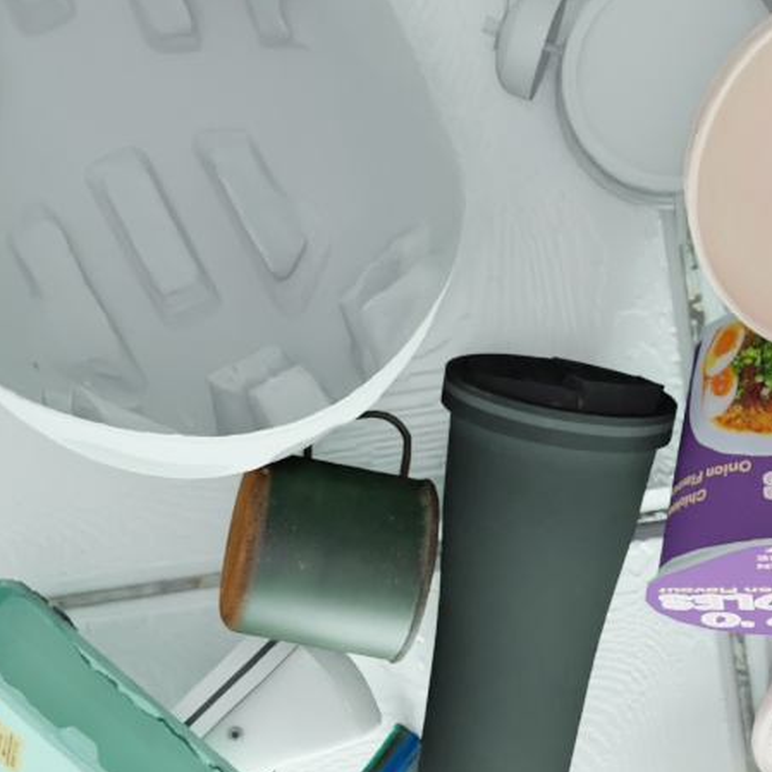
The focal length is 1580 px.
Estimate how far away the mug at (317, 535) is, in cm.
70.2
